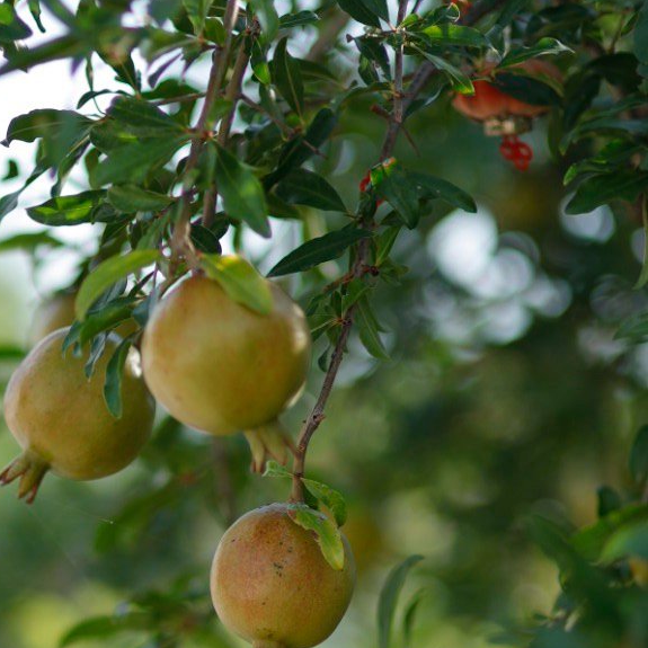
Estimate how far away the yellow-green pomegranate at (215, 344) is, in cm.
166.6
